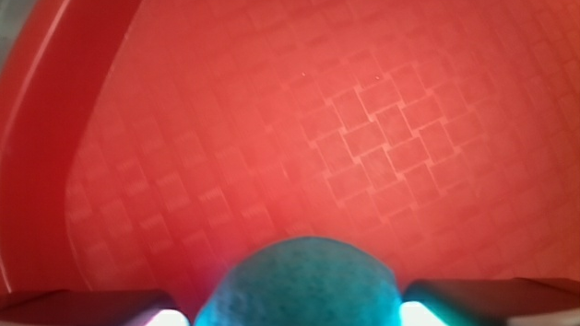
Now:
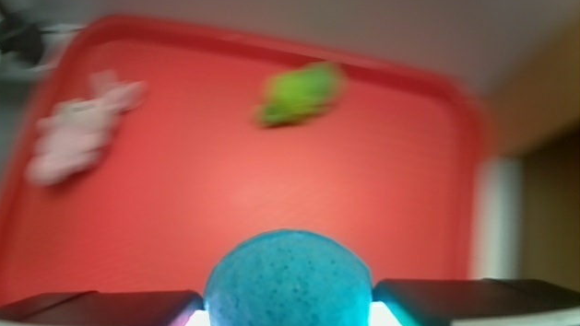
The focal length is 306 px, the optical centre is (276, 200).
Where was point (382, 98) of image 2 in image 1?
out of view
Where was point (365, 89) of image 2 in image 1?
out of view
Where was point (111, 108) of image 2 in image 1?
out of view
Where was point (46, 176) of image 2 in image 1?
out of view
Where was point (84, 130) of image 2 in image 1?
out of view
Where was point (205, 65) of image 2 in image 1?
out of view
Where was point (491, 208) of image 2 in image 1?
out of view
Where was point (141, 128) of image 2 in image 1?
out of view
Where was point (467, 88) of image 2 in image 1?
out of view
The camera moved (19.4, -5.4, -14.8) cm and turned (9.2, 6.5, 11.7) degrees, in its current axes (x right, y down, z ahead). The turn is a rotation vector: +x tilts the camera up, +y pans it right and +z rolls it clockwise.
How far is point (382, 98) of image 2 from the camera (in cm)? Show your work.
Same point in image 1: out of view, so can't triangulate
Depth by eye ≈ 28.9 cm
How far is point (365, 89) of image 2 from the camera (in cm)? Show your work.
Same point in image 1: out of view, so can't triangulate
Depth by eye ≈ 29.0 cm
